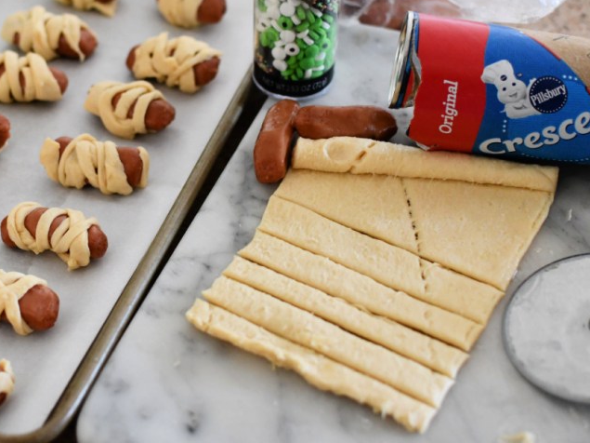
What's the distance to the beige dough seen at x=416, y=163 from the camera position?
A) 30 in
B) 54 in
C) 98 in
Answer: A)
